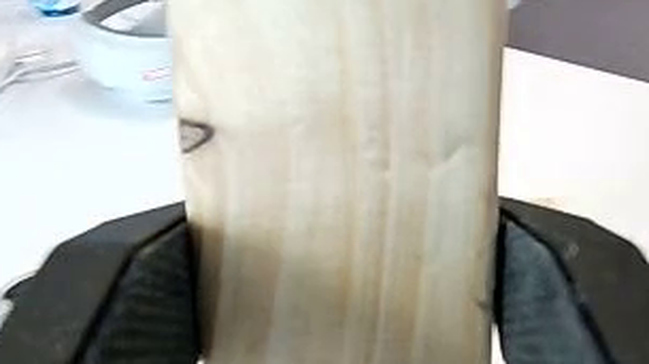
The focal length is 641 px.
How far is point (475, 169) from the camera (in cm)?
8.2
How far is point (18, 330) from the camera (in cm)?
6.1
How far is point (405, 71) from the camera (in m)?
0.080
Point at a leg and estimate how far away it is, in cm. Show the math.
Position in the image: (339, 83)
Opposite edges: (179, 127), (498, 127)
Size in pixels = 498 - 179 = 319 px
True size: about 4.1 cm
Depth = focal length * true size / size in pixels = 641 * 4.1 / 319 = 8.2 cm
